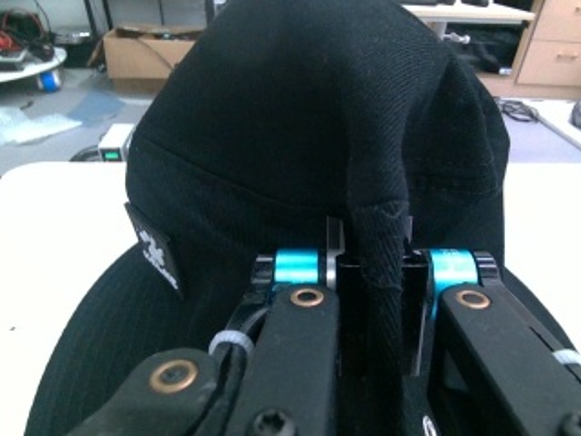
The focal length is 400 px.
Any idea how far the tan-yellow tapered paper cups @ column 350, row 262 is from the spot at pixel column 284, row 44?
Not visible
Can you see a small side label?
Yes
